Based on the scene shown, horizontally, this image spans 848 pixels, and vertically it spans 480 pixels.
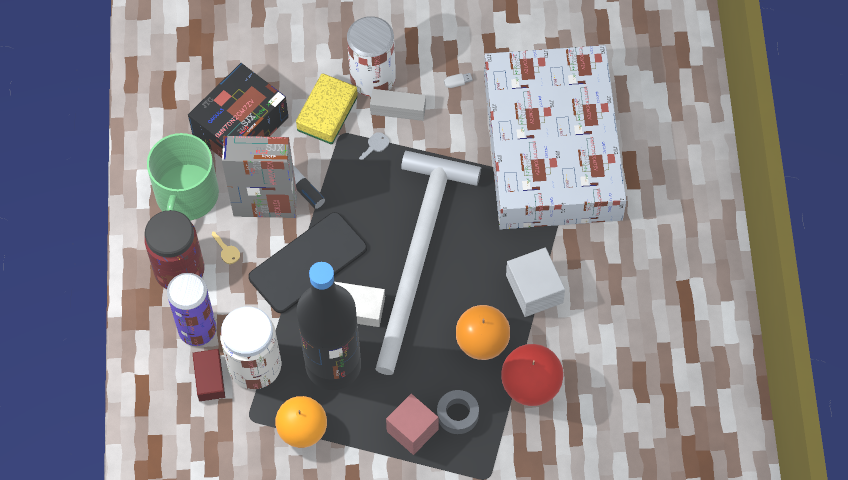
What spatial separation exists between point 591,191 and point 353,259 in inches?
13.51

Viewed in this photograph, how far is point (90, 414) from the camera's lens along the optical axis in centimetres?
377.4

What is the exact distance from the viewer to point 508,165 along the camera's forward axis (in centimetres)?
287.7

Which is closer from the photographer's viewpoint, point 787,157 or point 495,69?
point 495,69

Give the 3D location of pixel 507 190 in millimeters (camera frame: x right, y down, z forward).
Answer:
(115, -68, 2860)

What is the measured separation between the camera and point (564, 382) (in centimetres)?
280.8

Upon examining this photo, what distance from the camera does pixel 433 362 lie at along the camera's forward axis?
2.821m

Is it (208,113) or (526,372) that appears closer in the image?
(526,372)

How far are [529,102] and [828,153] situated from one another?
1.242 m

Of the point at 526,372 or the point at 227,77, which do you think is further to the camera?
the point at 227,77

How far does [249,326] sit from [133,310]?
0.231 m

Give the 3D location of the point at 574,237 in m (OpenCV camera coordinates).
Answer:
(0.211, -0.004, 2.901)

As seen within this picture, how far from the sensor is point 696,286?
2867mm

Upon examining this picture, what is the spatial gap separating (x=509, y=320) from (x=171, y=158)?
1.739ft

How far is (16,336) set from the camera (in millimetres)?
3842

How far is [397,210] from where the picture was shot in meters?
2.920

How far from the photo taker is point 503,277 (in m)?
2.875
